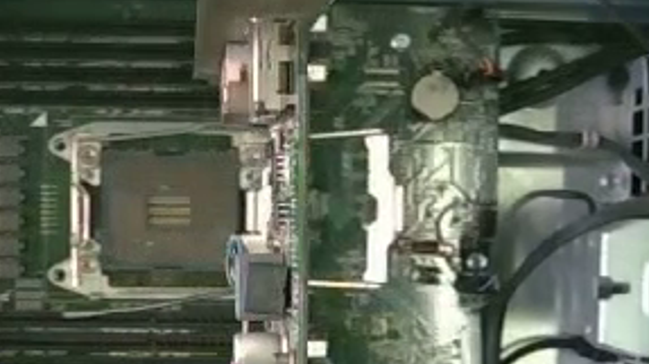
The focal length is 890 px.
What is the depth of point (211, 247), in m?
0.384
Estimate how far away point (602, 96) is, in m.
0.410
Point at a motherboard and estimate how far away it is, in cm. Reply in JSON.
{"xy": [23, 326], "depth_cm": 38.3}
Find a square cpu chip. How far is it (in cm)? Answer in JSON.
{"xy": [168, 209], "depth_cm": 38.3}
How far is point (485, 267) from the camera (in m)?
0.390
